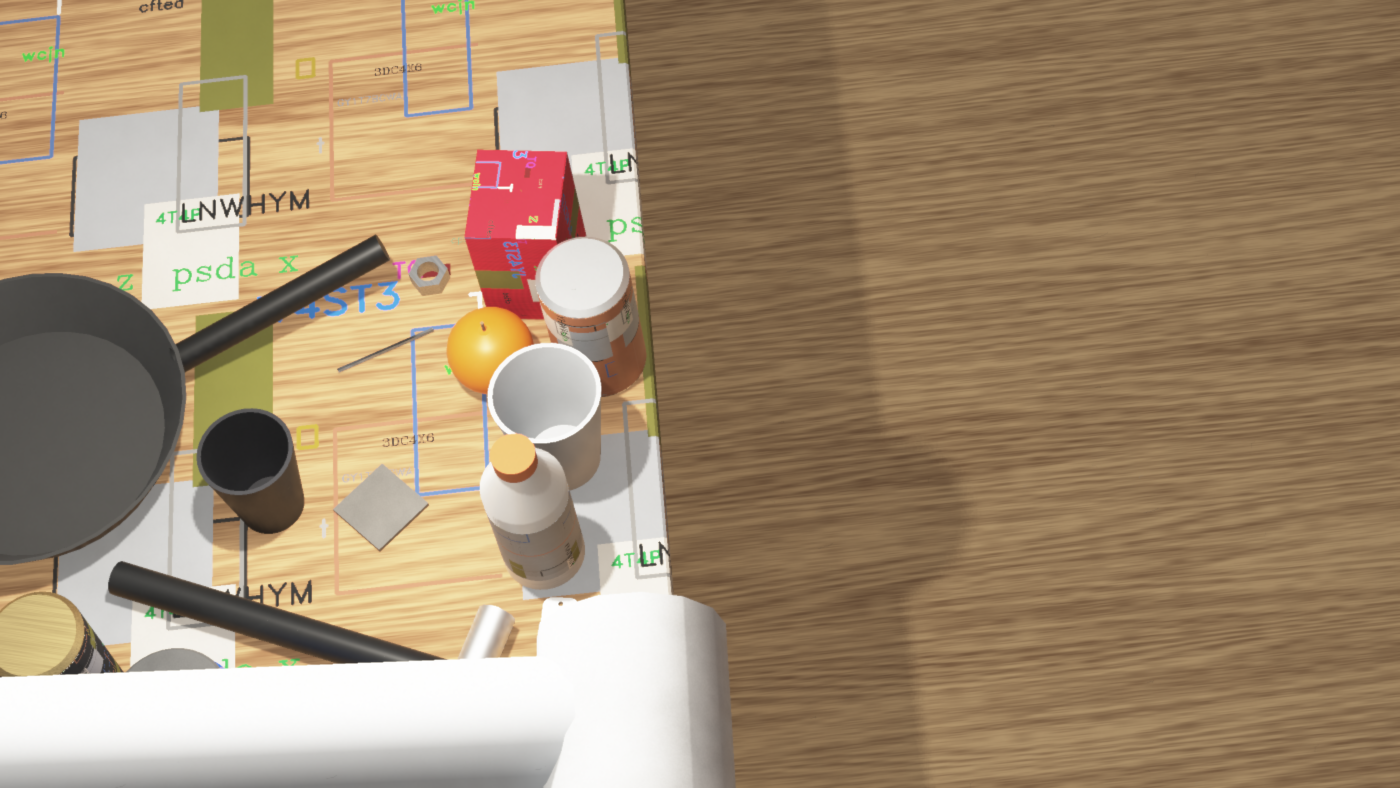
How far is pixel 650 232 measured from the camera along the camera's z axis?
9.142ft

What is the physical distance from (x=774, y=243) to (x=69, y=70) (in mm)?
922

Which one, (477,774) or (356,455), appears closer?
(477,774)

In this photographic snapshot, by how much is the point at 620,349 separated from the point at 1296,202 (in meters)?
1.157

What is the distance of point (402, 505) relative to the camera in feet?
6.043

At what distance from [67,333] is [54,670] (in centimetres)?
35.1

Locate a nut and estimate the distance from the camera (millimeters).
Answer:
(425, 267), 1934 millimeters

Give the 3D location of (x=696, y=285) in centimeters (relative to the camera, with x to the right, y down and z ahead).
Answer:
(-0.4, -11.6, 274.9)

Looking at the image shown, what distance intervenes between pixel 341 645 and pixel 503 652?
0.111 metres

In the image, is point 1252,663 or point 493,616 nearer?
point 493,616

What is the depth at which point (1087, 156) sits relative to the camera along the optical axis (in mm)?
2786

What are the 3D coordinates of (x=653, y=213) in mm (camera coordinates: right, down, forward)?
(-51, -196, 2798)

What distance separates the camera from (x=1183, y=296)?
8.833 ft

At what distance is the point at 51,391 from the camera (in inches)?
75.30

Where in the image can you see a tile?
(381, 507)

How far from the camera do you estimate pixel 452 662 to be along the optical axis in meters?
1.369

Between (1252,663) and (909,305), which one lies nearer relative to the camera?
(1252,663)

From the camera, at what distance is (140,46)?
81.36 inches

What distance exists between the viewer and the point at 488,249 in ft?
5.998
